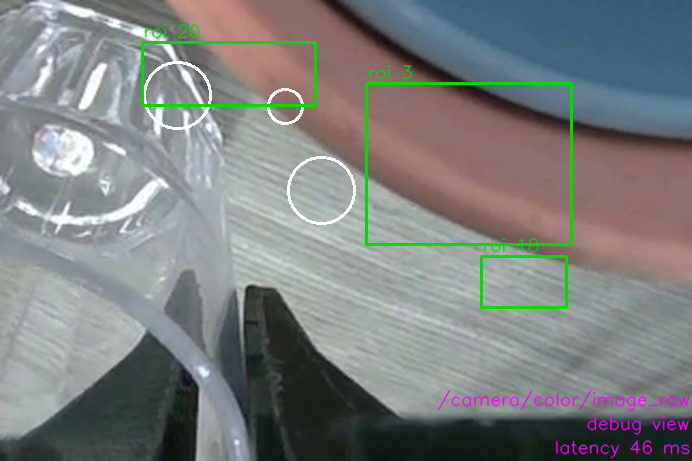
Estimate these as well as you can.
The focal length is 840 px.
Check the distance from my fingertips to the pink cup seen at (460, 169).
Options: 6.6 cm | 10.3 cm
10.3 cm
